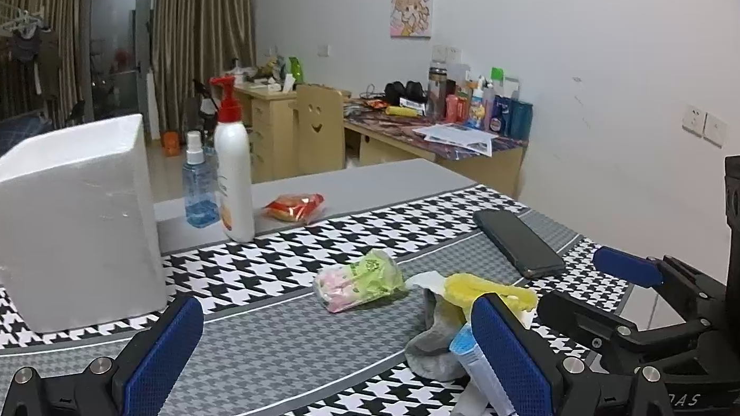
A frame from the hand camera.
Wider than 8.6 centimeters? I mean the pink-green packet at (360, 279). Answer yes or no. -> No
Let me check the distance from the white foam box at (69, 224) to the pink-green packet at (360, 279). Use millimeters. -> 262 millimeters
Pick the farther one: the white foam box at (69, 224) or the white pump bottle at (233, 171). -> The white pump bottle
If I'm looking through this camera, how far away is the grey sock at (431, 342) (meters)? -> 0.219 meters
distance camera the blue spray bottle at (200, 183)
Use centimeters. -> 40.1 centimeters
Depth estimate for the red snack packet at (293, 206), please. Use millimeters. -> 443 millimeters
